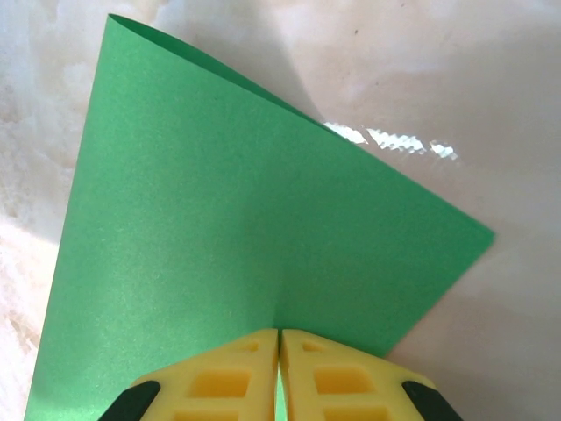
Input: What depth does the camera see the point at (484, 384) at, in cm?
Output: 6.9
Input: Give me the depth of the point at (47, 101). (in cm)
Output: 11.9
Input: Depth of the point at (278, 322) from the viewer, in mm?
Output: 88
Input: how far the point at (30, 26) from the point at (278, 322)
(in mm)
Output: 124
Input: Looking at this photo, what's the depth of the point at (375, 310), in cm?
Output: 7.5
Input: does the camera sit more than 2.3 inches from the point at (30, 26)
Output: yes
